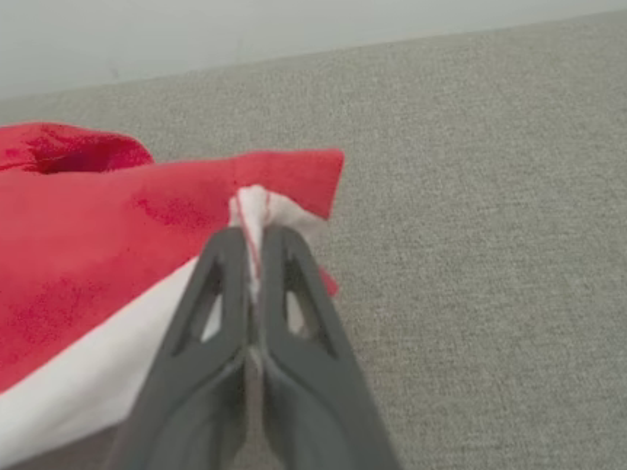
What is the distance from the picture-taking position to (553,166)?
268 millimetres

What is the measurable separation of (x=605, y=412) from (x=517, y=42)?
0.222m

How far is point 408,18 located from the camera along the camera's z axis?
1.685 ft

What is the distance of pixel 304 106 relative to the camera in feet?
1.068

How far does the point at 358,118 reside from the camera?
313 mm

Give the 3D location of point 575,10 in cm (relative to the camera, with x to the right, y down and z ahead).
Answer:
(18.9, -16.2, 51.1)

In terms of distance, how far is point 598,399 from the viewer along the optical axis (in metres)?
0.196

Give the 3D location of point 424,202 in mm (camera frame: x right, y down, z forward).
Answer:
(39, -12, 260)

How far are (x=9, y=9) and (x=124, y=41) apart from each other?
0.285 ft

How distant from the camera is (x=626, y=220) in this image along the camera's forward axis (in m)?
0.243

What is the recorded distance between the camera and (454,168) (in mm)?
273

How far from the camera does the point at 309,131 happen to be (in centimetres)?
30.7

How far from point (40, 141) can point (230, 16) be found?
299 millimetres

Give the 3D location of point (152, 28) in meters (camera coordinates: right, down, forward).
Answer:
(-0.122, -0.155, 0.518)

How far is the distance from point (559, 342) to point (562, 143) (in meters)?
0.098

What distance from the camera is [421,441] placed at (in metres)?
0.193

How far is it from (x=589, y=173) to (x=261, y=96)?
0.155m
